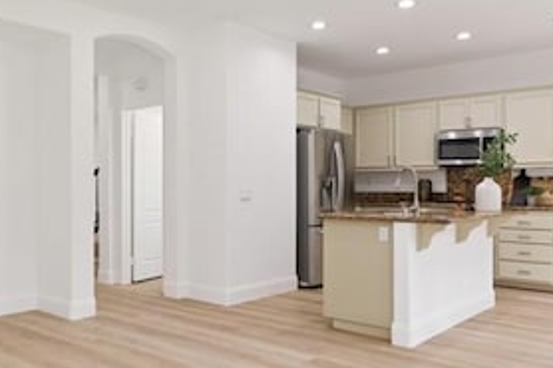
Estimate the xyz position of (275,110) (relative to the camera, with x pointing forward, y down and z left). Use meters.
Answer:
(5.99, -0.77, 0.03)

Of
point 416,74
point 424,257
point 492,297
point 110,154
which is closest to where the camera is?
point 424,257

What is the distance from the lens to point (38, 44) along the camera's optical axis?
4.81 meters

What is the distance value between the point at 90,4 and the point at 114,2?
8.4 inches

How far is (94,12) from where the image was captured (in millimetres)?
4826

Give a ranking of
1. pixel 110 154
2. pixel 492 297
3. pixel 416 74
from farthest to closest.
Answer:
pixel 416 74, pixel 110 154, pixel 492 297

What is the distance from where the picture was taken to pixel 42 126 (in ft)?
15.8

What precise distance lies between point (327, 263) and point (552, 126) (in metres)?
3.43

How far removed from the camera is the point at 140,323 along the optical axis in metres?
4.52

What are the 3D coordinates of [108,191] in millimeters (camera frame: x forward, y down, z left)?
(6413, 95, 1964)

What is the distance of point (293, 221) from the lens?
625 centimetres

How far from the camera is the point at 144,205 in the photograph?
6.60m

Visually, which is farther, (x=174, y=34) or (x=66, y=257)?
(x=174, y=34)

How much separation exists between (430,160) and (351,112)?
1.29m

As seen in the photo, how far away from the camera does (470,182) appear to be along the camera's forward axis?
282 inches

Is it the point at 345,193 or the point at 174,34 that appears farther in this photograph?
the point at 345,193

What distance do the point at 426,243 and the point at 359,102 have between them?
14.4 ft

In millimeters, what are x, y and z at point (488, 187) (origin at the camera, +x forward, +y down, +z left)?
(4808, 37, -1702)

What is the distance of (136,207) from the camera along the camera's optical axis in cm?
649

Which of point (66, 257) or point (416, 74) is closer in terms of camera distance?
point (66, 257)

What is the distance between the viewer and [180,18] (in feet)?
17.4

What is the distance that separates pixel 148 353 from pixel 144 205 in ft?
10.2

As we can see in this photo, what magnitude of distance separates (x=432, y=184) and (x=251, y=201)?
2892mm
